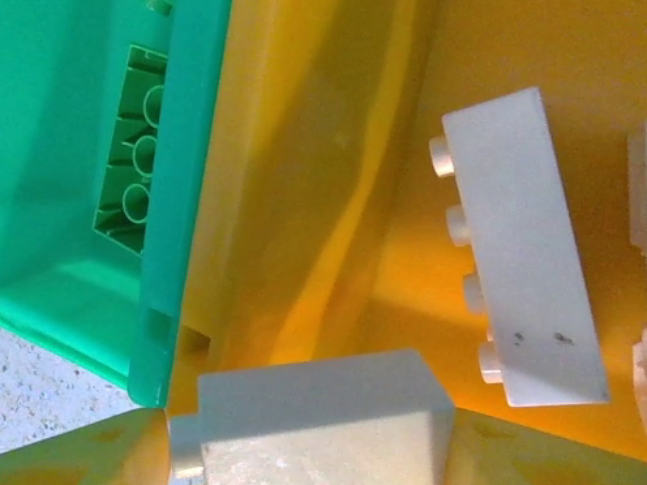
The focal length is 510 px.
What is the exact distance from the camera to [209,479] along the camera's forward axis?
81 millimetres

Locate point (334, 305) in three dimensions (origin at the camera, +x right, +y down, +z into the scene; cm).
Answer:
(0.3, 1.6, 12.8)

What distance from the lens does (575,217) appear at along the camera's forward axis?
0.130 metres

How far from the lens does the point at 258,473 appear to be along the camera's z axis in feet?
0.270

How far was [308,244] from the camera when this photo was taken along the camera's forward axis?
10.5 centimetres

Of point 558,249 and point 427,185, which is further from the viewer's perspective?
point 427,185

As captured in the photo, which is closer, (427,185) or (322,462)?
(322,462)

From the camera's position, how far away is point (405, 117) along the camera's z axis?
0.442 feet

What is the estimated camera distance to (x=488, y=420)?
0.277ft

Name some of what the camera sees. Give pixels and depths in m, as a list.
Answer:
- orange-yellow container (313, 147): 0.096 m
- white lego (313, 441): 0.081 m

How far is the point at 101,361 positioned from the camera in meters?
0.153

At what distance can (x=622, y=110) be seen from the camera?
4.85 inches

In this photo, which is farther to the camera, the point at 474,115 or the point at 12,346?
the point at 12,346

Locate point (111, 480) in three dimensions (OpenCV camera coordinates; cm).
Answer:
(-2.8, 3.1, 6.5)

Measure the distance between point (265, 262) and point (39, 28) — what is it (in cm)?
13.1

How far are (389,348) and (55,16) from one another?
0.154m

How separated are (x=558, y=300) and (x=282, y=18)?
0.075 metres

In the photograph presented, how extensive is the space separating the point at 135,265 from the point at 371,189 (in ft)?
0.357
